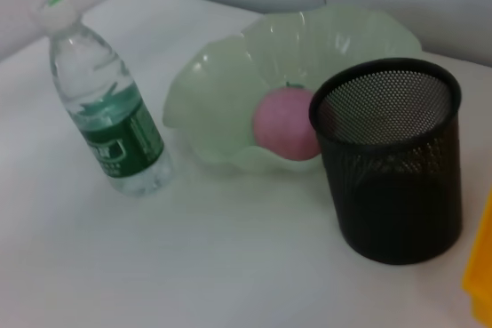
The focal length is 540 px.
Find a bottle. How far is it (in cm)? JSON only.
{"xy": [106, 110], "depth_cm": 41.8}
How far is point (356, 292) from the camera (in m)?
0.341
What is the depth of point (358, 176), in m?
0.306
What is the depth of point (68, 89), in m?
0.410
